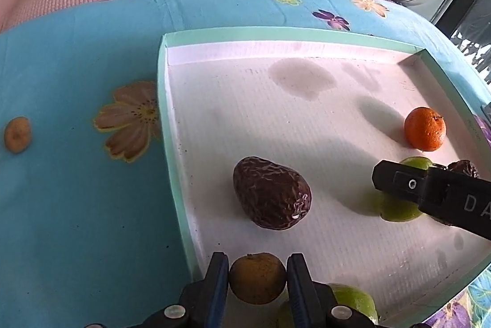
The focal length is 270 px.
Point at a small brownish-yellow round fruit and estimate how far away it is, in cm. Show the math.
Position in the image: (257, 277)
Edge pixels: (257, 253), (257, 305)
Apparent span = 305 - 253 = 52 px
Physical span: about 2.4 cm
Depth = focal length * physical span / apparent span = 270 * 2.4 / 52 = 12.5 cm
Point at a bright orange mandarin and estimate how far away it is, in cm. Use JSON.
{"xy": [424, 127], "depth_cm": 18.6}
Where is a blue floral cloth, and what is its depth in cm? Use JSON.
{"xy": [49, 186], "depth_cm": 14.2}
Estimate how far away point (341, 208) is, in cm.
17.1
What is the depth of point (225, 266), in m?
0.116
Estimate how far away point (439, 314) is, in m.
0.151
